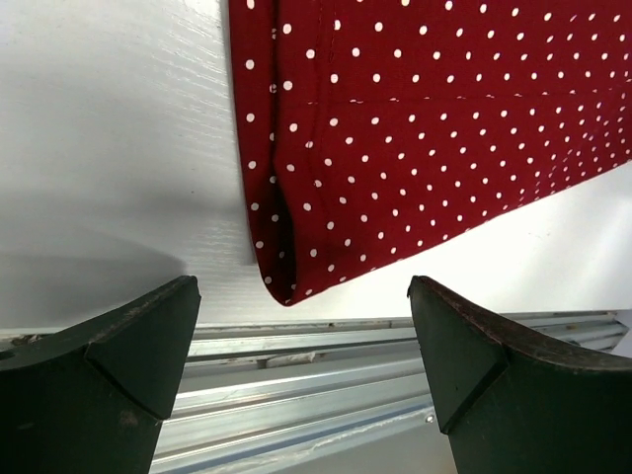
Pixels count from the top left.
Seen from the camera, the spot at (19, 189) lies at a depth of 0.106 m.
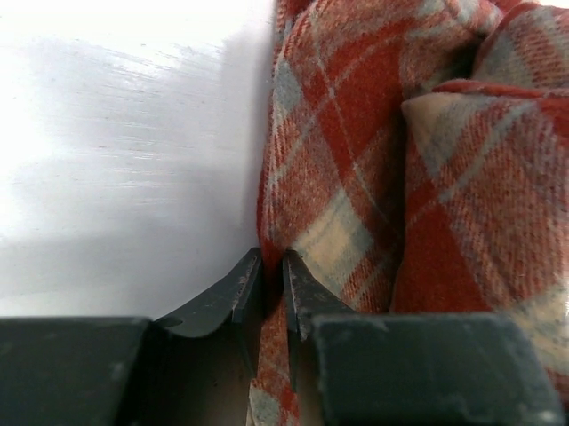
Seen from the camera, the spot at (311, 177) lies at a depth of 0.133 m.
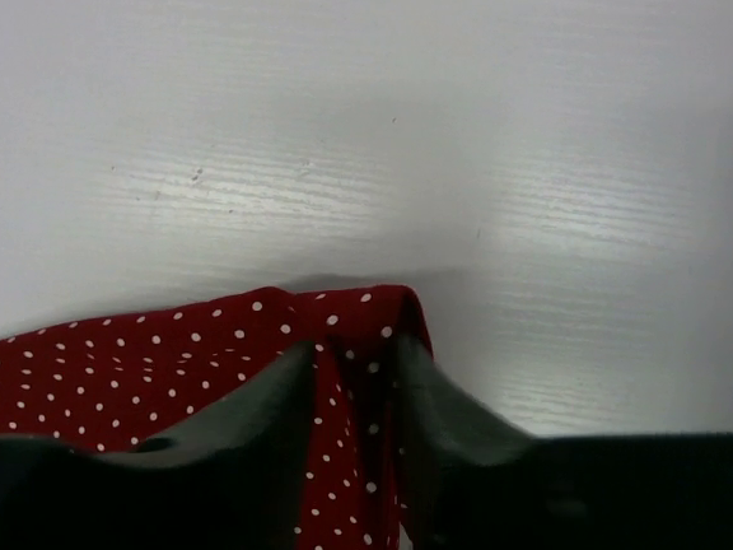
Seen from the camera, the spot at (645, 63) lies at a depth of 0.164 m.
